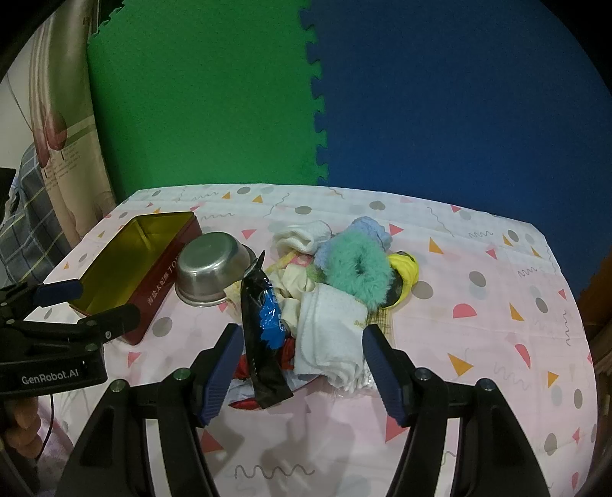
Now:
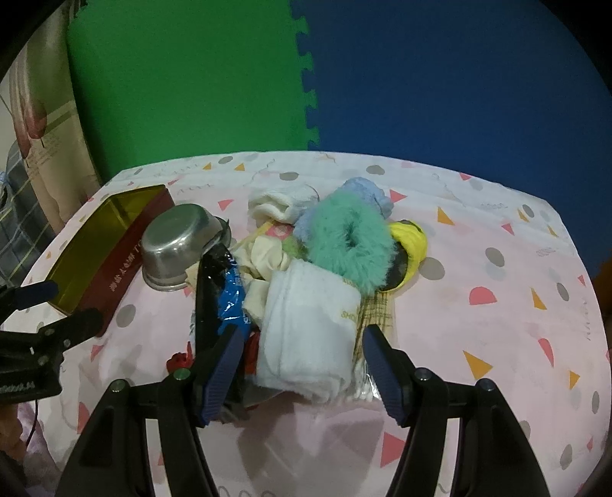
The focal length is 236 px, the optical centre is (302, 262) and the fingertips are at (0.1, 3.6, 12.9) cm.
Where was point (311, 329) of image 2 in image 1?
[334, 333]
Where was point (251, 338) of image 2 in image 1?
[286, 343]
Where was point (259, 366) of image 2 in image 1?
[296, 360]
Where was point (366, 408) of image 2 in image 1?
[372, 396]
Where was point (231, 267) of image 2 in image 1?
[268, 288]
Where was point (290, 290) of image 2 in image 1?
[318, 306]
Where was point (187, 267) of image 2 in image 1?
[224, 288]
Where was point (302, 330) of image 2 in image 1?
[328, 334]
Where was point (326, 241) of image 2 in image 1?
[340, 271]
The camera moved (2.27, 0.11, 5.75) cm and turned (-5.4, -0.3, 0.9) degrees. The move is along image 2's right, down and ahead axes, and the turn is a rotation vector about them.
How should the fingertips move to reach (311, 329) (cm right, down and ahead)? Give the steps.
Same point in image 1: (334, 333)
Lens distortion: too large to triangulate
Estimated depth ≈ 12.8 cm
Right of the camera = (x - centre x) × depth / focal length = (311 - 302) × 12.8 / 236 = 0.5 cm
Down from the camera = (y - centre y) × depth / focal length = (329 - 262) × 12.8 / 236 = 3.6 cm
From the fingertips = (right, down, depth) - fingertips = (0.5, 3.6, 12.8) - (0.1, 3.6, 12.9) = (0.4, 0.0, -0.1) cm
If I closed now, would that point be between the fingertips? yes
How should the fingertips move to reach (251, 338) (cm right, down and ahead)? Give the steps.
Same point in image 1: (286, 343)
Lens distortion: small
Without the rotation = (286, 343) rotated by (5.4, 0.3, -0.9) degrees = (289, 319)
Shift in x = 289 - 251 = 38 px
Pixels from centre = 289 - 302 = -13 px
Depth = (focal length × move right - pixels from centre × move ahead) / shift = (236 × 2.27 - (-13) × 5.75) / 38 = (535.72 - (-74.75)) / 38 = 610.47 / 38 = 16.1 cm
Right of the camera ≈ -3.7 cm
Down from the camera ≈ 5.4 cm
From the fingertips = (right, down, depth) - fingertips = (-3.7, 5.4, 16.1) - (0.1, 3.6, 12.9) = (-3.8, 1.8, 3.2) cm
If I closed now, would that point be between the fingertips? no
